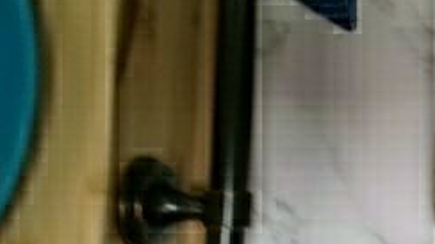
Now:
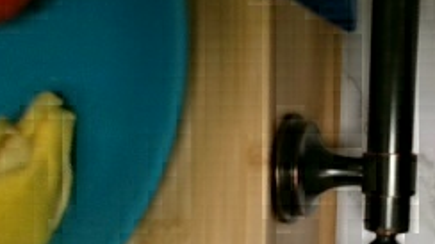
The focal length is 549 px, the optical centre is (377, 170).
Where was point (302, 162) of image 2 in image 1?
[146, 198]
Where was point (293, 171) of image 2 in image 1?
[136, 204]
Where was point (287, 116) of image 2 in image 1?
[140, 159]
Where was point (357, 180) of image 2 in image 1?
[199, 216]
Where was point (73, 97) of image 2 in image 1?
out of view
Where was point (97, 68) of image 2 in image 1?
out of view
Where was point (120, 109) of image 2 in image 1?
out of view
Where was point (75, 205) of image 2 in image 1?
out of view
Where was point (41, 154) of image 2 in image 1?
out of view
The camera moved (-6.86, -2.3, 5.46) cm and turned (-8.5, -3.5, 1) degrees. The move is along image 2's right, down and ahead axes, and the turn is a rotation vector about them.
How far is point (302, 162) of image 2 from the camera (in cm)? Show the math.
Match in image 1: (146, 198)
Lens distortion: small
With the camera's turn undone = (146, 198) rotated by (8.5, 3.5, -1) degrees = (184, 120)
Disparity in x = 184 - 302 = -118 px
Pixels from centre = 184 - 377 = -193 px
Depth = (focal length * move right - pixels from centre * move ahead) / disparity = (549 * (-6.86) - (-193) * 5.46) / (-118) = (-3766.14 - (-1053.78)) / (-118) = -2712.36 / (-118) = 23.0 cm
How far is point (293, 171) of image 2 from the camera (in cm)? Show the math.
Match in image 1: (136, 204)
Lens distortion: small
With the camera's turn undone = (136, 204) rotated by (8.5, 3.5, -1) degrees = (175, 126)
Disparity in x = 175 - 293 = -118 px
Pixels from centre = 175 - 377 = -202 px
Depth = (focal length * move right - pixels from centre * move ahead) / disparity = (549 * (-6.86) - (-202) * 5.46) / (-118) = (-3766.14 - (-1102.92)) / (-118) = -2663.22 / (-118) = 22.6 cm
